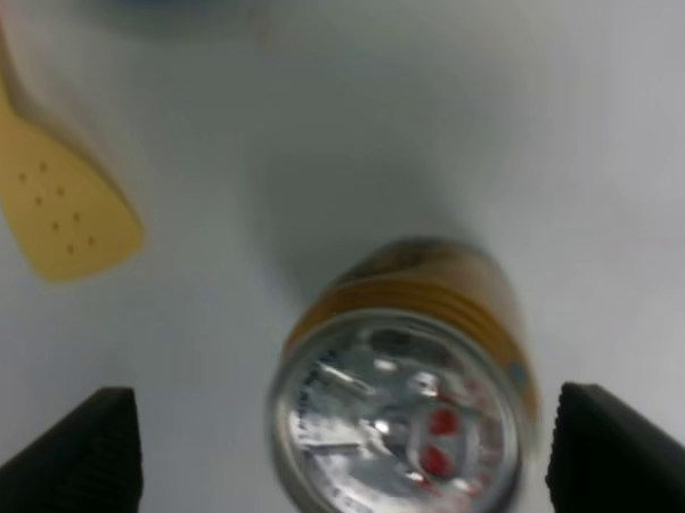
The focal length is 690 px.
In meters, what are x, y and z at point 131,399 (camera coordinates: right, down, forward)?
(-0.035, 0.023, 0.114)

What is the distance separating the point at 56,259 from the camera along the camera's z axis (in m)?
0.255

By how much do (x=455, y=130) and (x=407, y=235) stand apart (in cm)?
3.7

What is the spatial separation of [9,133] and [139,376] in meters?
0.098

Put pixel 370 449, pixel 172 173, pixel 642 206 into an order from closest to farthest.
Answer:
pixel 370 449, pixel 642 206, pixel 172 173

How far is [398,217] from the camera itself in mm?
228

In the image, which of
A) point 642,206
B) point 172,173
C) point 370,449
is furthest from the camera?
point 172,173

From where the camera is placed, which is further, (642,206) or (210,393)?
(210,393)

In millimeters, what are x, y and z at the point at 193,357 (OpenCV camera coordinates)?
(-53, 36, 248)

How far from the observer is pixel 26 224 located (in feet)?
0.834

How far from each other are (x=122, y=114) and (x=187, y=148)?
0.087ft

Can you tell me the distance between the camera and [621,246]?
21.4 centimetres

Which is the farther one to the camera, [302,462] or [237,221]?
[237,221]

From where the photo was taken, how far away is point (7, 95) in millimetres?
248

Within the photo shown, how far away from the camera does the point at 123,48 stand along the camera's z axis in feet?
0.791

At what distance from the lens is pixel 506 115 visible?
21.8 cm

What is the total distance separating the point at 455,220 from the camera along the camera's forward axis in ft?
0.735

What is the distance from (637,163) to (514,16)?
0.058 meters

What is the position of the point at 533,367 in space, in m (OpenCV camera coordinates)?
(0.061, 0.036, 0.224)

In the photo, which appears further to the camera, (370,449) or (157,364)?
(157,364)

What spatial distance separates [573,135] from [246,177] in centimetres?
10.6

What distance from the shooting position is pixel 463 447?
151 mm

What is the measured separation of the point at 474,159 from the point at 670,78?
6.0 centimetres
